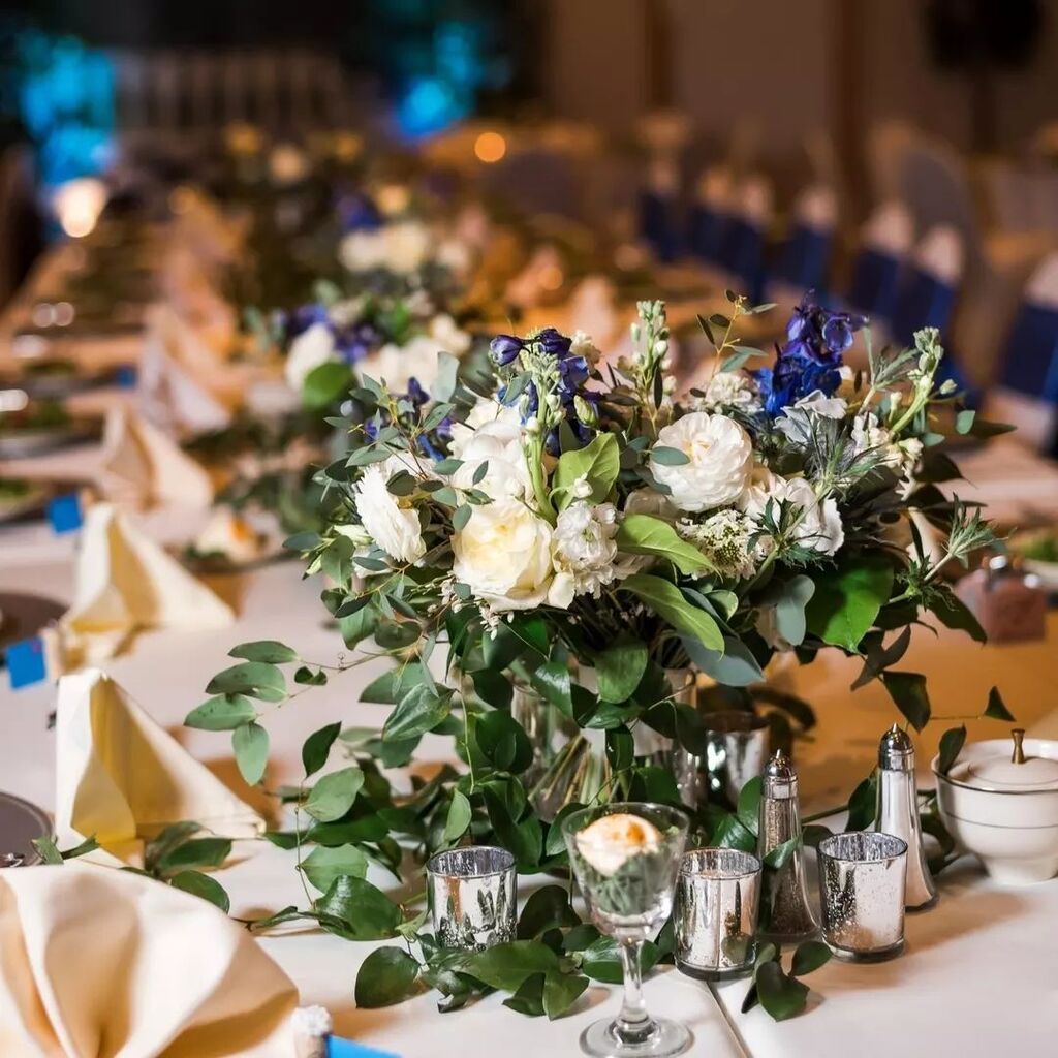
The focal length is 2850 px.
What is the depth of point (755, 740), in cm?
171.1
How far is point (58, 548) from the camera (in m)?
2.605
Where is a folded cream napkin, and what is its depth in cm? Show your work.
Pixel: (129, 775)
Edge pixels: (55, 719), (258, 836)
Apparent size = √((258 − 55)² + (836 − 719)²) = 234 px
Actual size ≈ 14.7 cm
Distance = focal length × actual size / apparent size = 2850 × 14.7 / 234 = 179.0 cm
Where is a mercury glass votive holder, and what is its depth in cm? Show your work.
Pixel: (863, 894)
Edge pixels: (861, 831), (865, 961)
Apparent size = √((865 − 861)² + (961 − 831)²) = 130 px
Actual size ≈ 7.1 cm
Distance = focal length × actual size / apparent size = 2850 × 7.1 / 130 = 155.7 cm
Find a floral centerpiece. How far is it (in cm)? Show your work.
Pixel: (595, 587)
Edge pixels: (246, 778), (937, 365)
Apparent size = √((937 − 246)² + (778 − 365)²) = 805 px
Actual size ≈ 45.8 cm
Distance = focal length × actual size / apparent size = 2850 × 45.8 / 805 = 162.1 cm
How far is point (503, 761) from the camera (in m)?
1.653
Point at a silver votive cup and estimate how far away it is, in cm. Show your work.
Pixel: (716, 912)
Edge pixels: (711, 978), (721, 848)
Apparent size = √((721 − 711)² + (978 − 848)²) = 130 px
Actual size ≈ 7.0 cm
Distance = focal length × actual size / apparent size = 2850 × 7.0 / 130 = 153.5 cm
